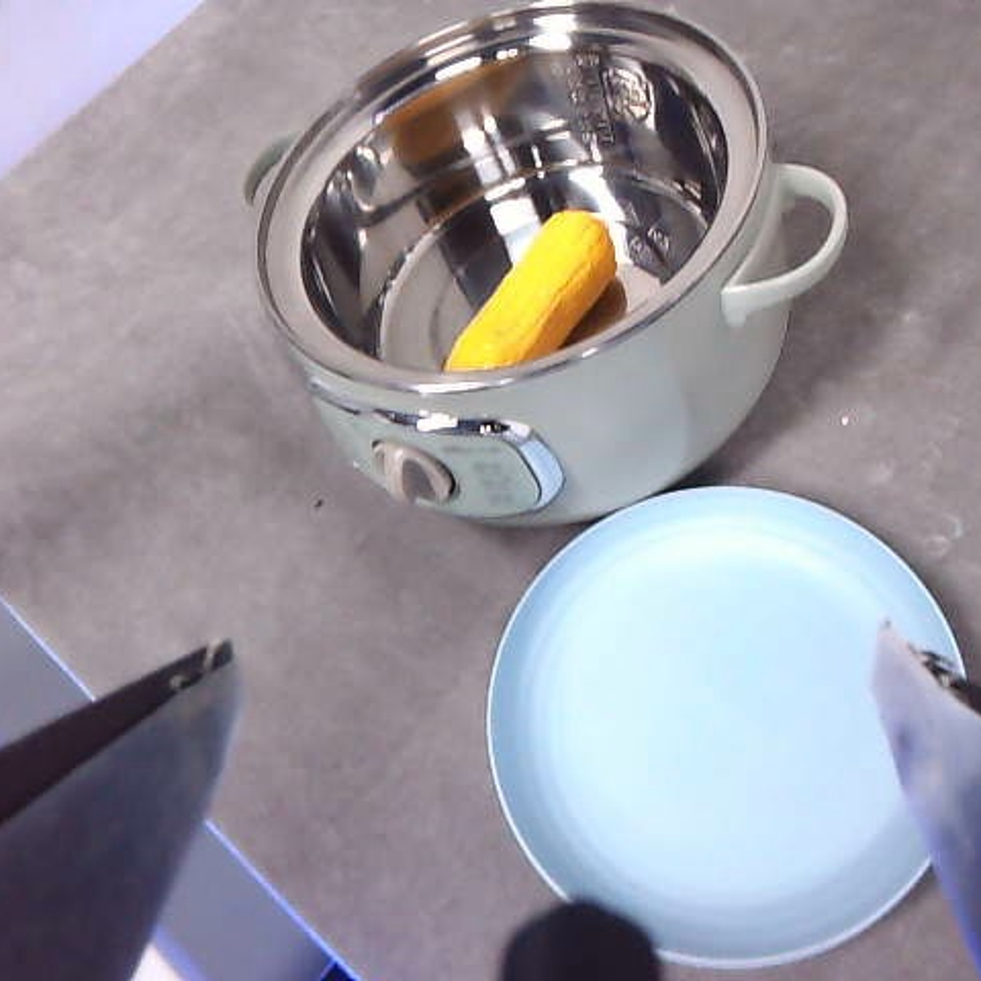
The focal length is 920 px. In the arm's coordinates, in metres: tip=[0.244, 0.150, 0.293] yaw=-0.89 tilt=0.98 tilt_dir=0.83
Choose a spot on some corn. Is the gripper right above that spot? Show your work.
Corn: pixel (534, 295)
Going straight down, the gripper lands at: (700, 940)
Gap right in the picture ≈ -0.054 m
Gap up in the picture ≈ 0.269 m
Picture right, in the arm's axes = (cos(yaw), sin(yaw)) = (cos(-0.89), sin(-0.89)) = (0.629, -0.777)
Picture up, in the arm's axes = (-sin(yaw), cos(yaw)) = (0.777, 0.629)
Move = gap right · picture right + gap up · picture up = -0.054 · (0.629, -0.777) + 0.269 · (0.777, 0.629) = (0.175, 0.211) m
Goal = tip + move = (0.244, 0.150) + (0.175, 0.211) = (0.419, 0.361) m
Distance to move = √(0.175² + 0.211²) = 0.274 m
Lined up (within 0.02 m)? 0.274 ≥ 0.02, so no
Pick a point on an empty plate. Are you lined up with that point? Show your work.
Empty plate: pixel (714, 714)
Going straight down, the gripper lands at: (700, 940)
Gap right in the picture ≈ 0.013 m
Gap up in the picture ≈ 0.089 m
Picture right, in the arm's axes = (cos(yaw), sin(yaw)) = (cos(-0.89), sin(-0.89)) = (0.629, -0.777)
Picture up, in the arm's axes = (-sin(yaw), cos(yaw)) = (0.777, 0.629)
Move = gap right · picture right + gap up · picture up = 0.013 · (0.629, -0.777) + 0.089 · (0.777, 0.629) = (0.077, 0.046) m
Goal = tip + move = (0.244, 0.150) + (0.077, 0.046) = (0.321, 0.196) m
Distance to move = √(0.077² + 0.046²) = 0.090 m
Lined up (within 0.02 m)? 0.090 ≥ 0.02, so no
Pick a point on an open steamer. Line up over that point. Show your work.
Open steamer: pixel (569, 409)
Going straight down, the gripper lands at: (700, 940)
Gap right in the picture ≈ -0.032 m
Gap up in the picture ≈ 0.179 m
Picture right, in the arm's axes = (cos(yaw), sin(yaw)) = (cos(-0.89), sin(-0.89)) = (0.629, -0.777)
Picture up, in the arm's axes = (-sin(yaw), cos(yaw)) = (0.777, 0.629)
Move = gap right · picture right + gap up · picture up = -0.032 · (0.629, -0.777) + 0.179 · (0.777, 0.629) = (0.119, 0.137) m
Goal = tip + move = (0.244, 0.150) + (0.119, 0.137) = (0.363, 0.287) m
Distance to move = √(0.119² + 0.137²) = 0.181 m
Lined up before the move (within 0.02 m)? 0.181 ≥ 0.02, so no
